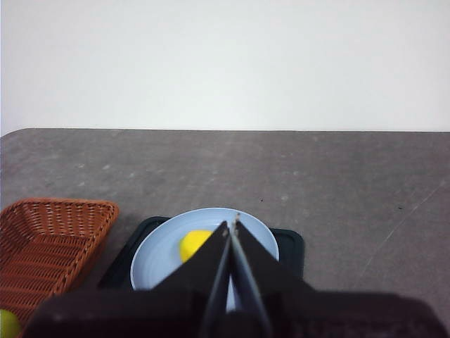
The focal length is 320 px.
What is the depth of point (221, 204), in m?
0.58
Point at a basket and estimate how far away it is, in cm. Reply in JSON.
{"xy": [52, 237], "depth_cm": 51.9}
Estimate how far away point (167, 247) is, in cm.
47.6
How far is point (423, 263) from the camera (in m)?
0.43
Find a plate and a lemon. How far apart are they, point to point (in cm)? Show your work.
Plate: at (157, 260), depth ≈ 45.6 cm
Lemon: at (194, 239), depth ≈ 41.8 cm
Difference in the image plane ≈ 6.9 cm
Depth difference = 45.6 − 41.8 = 3.8 cm
Distance = √(difference in the image plane² + depth difference²) = √(6.9² + 3.8²) = 7.9 cm
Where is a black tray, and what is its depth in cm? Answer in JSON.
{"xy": [291, 246], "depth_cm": 46.9}
